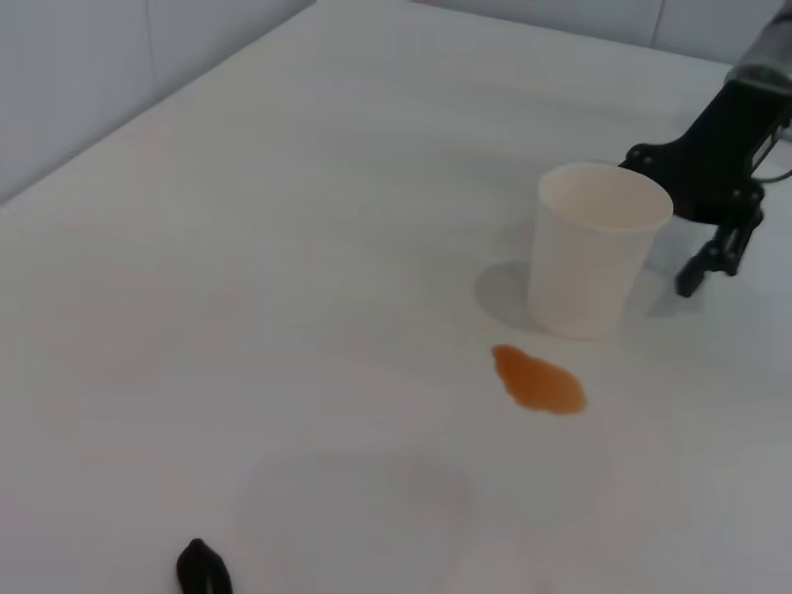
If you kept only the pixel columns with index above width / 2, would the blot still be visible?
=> yes
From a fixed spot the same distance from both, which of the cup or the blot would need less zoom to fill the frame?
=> the cup
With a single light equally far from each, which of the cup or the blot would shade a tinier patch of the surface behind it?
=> the blot
